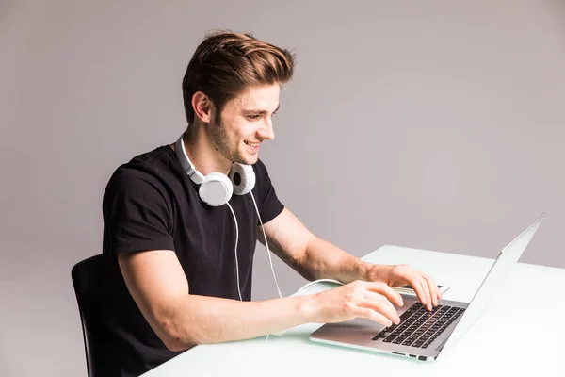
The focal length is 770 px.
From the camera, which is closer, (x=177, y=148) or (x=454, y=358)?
(x=454, y=358)

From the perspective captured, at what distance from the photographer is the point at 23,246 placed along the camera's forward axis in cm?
437

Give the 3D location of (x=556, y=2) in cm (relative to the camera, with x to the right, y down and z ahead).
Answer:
(127, -86, 357)

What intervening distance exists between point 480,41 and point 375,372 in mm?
2585

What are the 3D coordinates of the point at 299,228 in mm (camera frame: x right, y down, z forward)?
(50, 114, 2203)

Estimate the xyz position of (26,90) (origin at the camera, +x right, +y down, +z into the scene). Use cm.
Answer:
(-144, -55, 436)

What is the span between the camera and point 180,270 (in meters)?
1.62

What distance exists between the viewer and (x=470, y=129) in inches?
145

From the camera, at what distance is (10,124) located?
4422 millimetres

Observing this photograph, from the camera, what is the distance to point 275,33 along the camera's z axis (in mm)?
3912

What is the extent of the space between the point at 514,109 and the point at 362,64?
0.76 metres

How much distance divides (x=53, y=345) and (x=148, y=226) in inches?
74.2

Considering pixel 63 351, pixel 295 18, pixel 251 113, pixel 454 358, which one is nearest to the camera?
pixel 454 358

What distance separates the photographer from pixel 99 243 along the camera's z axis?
437 cm

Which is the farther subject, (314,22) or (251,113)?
(314,22)

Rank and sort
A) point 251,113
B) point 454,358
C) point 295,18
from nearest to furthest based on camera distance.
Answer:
1. point 454,358
2. point 251,113
3. point 295,18

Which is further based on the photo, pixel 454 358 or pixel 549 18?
pixel 549 18

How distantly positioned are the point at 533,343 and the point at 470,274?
0.50 metres

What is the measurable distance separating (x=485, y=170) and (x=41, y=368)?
2189 mm

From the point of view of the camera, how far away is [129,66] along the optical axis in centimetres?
419

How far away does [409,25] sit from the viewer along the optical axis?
3.72 metres

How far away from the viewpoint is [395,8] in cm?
374

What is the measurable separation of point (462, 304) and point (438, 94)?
211 cm
